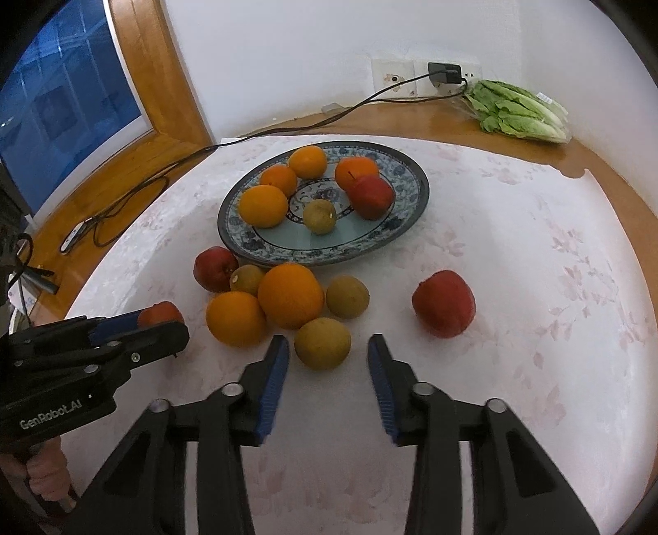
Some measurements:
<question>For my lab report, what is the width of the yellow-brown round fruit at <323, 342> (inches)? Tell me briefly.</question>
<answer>1 inch wide.</answer>
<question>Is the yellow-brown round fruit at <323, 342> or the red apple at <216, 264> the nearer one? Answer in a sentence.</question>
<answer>The yellow-brown round fruit is closer.</answer>
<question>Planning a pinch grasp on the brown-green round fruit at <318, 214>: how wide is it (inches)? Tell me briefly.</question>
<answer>The brown-green round fruit at <318, 214>: about 1 inch.</answer>
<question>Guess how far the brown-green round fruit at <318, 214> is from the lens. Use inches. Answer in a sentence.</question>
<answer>The brown-green round fruit at <318, 214> sits about 7 inches away.</answer>
